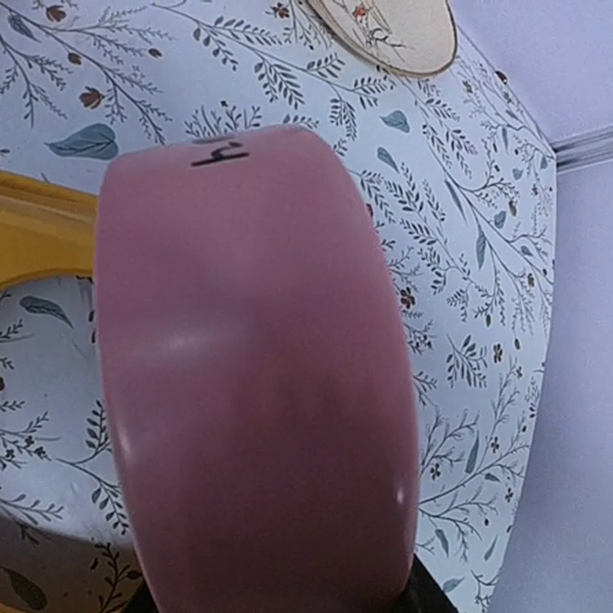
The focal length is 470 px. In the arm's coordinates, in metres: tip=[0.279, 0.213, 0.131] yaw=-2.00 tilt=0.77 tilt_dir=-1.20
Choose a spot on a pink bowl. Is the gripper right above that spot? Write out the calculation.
Pink bowl: pixel (249, 385)
Where the gripper would land: (284, 566)
Error right in the picture: about -0.025 m
Error up in the picture: about 0.042 m
Picture right, in the arm's axes = (cos(yaw), sin(yaw)) = (cos(-2.00), sin(-2.00)) = (-0.416, -0.909)
Picture up, in the arm's axes = (-sin(yaw), cos(yaw)) = (0.909, -0.416)
Move = error right * picture right + error up * picture up = -0.025 * (-0.416, -0.909) + 0.042 * (0.909, -0.416) = (0.049, 0.005) m
Goal = tip + move = (0.279, 0.213) + (0.049, 0.005) = (0.328, 0.218) m
Length of the move = sqrt(0.049^2 + 0.005^2) = 0.049 m
Lined up (within 0.02 m)? 0.049 >= 0.02, so no
